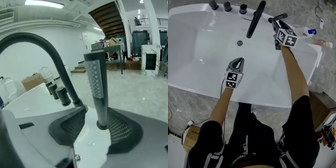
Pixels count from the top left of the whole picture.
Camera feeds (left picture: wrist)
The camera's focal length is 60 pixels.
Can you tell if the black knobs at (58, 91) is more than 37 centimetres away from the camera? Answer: no
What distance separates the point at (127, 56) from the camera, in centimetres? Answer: 166.3 centimetres
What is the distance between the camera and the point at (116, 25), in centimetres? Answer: 201.5 centimetres
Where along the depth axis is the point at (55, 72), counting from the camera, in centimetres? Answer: 268.0 centimetres
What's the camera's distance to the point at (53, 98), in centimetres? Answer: 36.2 centimetres
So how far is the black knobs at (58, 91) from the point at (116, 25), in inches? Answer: 151.9 inches
